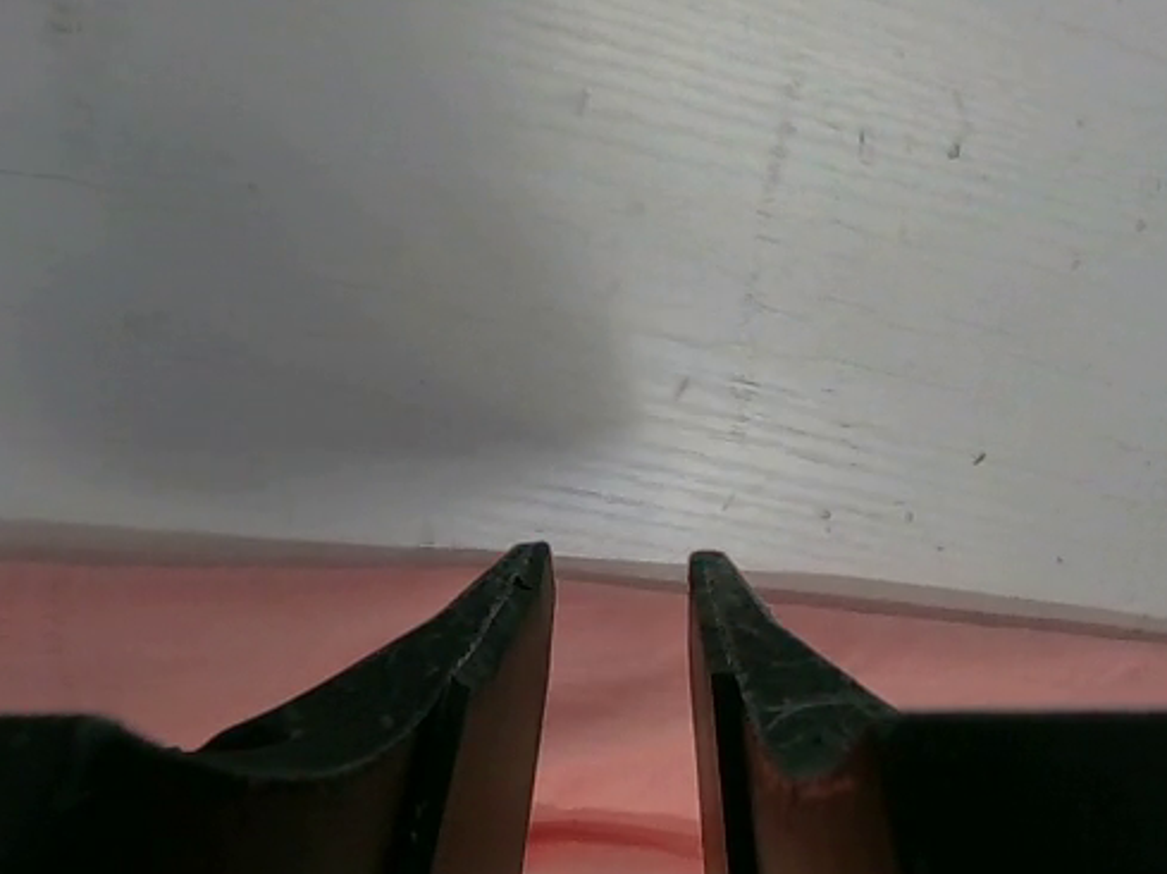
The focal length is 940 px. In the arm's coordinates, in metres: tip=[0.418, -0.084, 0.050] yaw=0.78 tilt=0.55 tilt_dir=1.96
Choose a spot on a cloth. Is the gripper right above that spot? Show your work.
Cloth: at (177, 653)
Where the gripper would land: (585, 494)
Gap right in the image ~ -0.077 m
Gap up in the image ~ -0.024 m
Image right, in the arm's axes = (cos(yaw), sin(yaw)) = (cos(0.78), sin(0.78)) = (0.711, 0.703)
Image up, in the arm's axes = (-sin(yaw), cos(yaw)) = (-0.703, 0.711)
Move = gap right * image right + gap up * image up = -0.077 * (0.711, 0.703) + (-0.024) * (-0.703, 0.711) = (-0.038, -0.071) m
New position = tip + move = (0.418, -0.084) + (-0.038, -0.071) = (0.380, -0.155) m
Distance to move = sqrt((-0.038)**2 + (-0.071)**2) = 0.081 m
Lined up (within 0.02 m)? 0.081 >= 0.02, so no
